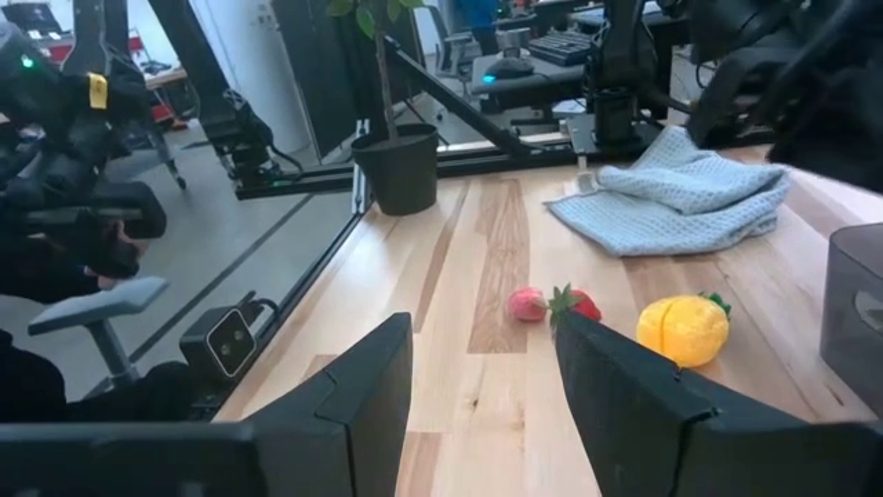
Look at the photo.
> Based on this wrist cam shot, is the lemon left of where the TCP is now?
No.
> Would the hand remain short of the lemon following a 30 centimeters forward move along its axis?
No.
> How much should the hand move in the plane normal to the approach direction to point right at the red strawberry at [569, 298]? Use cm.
8.5 centimeters right, 9.8 centimeters down.
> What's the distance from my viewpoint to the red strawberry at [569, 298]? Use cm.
34.2 centimeters.
